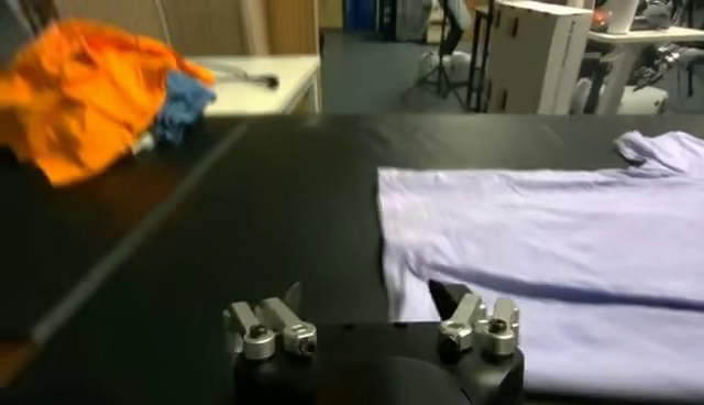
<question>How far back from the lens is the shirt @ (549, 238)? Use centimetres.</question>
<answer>33.5 centimetres.</answer>
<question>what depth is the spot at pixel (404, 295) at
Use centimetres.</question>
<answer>28.3 centimetres.</answer>
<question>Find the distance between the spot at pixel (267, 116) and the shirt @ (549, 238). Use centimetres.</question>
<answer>45.2 centimetres.</answer>
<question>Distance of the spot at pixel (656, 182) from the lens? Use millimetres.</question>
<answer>427 millimetres.</answer>
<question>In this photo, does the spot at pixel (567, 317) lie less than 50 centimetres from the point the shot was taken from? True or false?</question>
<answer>True.</answer>
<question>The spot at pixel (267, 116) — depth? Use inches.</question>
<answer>23.5 inches.</answer>
